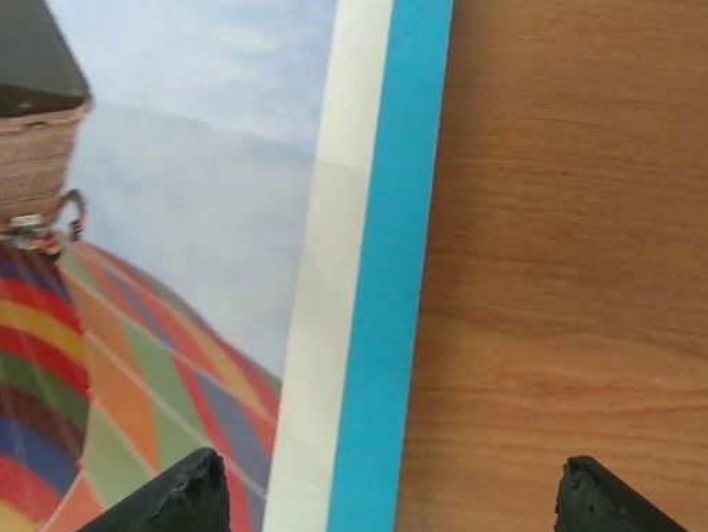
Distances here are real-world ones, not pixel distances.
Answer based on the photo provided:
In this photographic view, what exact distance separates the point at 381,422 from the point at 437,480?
27mm

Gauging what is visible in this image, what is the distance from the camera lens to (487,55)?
0.645 feet

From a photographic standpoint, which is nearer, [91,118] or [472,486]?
[472,486]

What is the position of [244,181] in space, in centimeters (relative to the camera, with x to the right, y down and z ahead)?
(-3.9, -3.0, 19.8)

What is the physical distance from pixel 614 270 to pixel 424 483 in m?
0.097

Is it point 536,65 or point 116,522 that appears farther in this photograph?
point 536,65

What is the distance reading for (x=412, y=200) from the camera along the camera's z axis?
191mm

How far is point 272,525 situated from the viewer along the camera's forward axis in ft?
0.593

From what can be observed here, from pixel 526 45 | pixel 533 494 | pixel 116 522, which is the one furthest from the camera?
pixel 526 45

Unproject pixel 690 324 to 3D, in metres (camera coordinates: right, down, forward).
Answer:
(0.114, 0.020, 0.177)

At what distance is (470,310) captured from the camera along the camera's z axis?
0.609ft

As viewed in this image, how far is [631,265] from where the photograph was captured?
182 mm

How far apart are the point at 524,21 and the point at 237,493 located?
19.4cm

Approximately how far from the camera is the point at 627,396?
176 mm

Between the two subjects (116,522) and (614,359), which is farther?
(614,359)

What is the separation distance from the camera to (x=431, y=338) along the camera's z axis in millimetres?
186

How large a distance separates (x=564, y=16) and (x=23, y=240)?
8.34 inches

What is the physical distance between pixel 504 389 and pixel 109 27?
0.639 feet

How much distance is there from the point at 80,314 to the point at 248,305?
61mm

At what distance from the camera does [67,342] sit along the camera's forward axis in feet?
0.647

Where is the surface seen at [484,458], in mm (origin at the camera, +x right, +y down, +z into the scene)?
(44, 64, 178)

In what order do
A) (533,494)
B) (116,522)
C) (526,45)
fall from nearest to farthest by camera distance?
(116,522), (533,494), (526,45)

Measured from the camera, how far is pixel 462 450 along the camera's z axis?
0.589 feet
